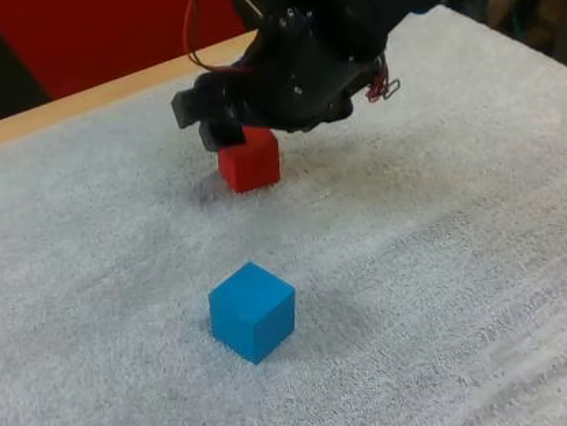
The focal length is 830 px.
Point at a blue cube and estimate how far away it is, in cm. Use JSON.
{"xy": [252, 303], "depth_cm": 50.3}
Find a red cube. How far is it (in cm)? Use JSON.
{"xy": [250, 164], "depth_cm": 64.2}
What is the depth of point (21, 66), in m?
1.049
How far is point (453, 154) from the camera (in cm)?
70.1
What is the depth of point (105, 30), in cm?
109.7
